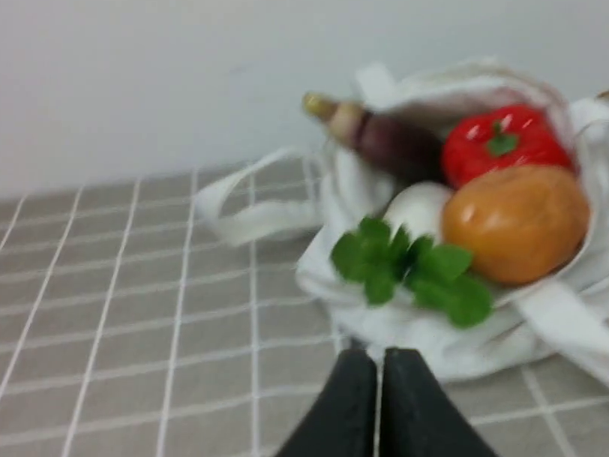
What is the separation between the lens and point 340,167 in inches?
16.21

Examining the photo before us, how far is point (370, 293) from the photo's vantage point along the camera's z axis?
31.4cm

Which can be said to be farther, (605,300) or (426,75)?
(426,75)

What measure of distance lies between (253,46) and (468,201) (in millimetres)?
295

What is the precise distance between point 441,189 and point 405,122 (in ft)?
0.18

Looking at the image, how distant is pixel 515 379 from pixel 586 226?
87mm

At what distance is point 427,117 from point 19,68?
0.32m

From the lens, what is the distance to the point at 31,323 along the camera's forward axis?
44.6cm

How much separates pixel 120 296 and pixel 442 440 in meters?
0.40

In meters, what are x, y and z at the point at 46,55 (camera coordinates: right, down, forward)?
(-0.197, -0.133, 0.545)

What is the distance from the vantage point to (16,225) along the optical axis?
0.56m

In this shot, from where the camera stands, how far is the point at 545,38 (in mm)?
584

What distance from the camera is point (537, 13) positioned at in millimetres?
570

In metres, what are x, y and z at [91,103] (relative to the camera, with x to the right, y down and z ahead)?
(-0.172, -0.101, 0.570)

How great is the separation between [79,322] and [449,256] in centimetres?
24.8

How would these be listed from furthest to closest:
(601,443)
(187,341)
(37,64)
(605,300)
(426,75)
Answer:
(37,64), (426,75), (187,341), (605,300), (601,443)

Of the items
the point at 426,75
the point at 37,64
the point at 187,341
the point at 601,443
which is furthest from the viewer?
the point at 37,64

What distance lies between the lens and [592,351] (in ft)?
0.93

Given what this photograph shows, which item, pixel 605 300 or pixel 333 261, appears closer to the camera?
pixel 333 261

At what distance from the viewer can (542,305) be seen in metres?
0.31

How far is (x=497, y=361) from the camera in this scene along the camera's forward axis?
0.33m

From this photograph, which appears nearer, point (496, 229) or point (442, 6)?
point (496, 229)

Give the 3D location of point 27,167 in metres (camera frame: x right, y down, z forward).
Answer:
(-0.232, -0.051, 0.595)
